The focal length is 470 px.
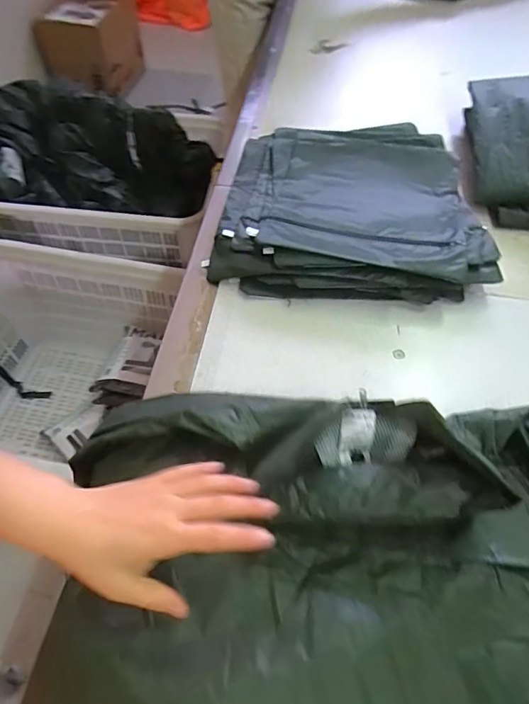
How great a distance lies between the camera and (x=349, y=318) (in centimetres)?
59.7

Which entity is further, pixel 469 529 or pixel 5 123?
pixel 5 123

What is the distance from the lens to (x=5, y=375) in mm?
1400

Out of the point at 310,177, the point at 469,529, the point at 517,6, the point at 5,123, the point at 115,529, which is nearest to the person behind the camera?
the point at 115,529

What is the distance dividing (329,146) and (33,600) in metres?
1.190

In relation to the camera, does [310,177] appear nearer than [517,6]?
Yes

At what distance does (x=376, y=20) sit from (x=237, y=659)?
1.377 m

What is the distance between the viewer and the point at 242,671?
351 mm

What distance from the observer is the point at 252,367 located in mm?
547

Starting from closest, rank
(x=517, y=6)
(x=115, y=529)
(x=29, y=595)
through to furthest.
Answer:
1. (x=115, y=529)
2. (x=29, y=595)
3. (x=517, y=6)

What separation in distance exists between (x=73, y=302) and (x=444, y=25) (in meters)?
1.253

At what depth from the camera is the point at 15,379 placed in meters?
1.420

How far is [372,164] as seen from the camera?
2.535 feet

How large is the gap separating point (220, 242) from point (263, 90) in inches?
18.62

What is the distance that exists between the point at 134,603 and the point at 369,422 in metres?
0.251

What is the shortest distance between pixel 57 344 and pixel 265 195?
0.998 m

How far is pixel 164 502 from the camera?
0.357m

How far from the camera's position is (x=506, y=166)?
72.0cm

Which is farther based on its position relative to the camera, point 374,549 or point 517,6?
point 517,6

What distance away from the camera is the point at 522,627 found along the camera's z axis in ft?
1.264

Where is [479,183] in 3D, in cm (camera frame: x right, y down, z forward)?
(32.8, -25.9, 71.9)

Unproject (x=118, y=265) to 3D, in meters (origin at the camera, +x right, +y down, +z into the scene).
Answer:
(-0.372, -0.221, 1.196)

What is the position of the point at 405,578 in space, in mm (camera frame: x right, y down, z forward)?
(120, 193, 401)
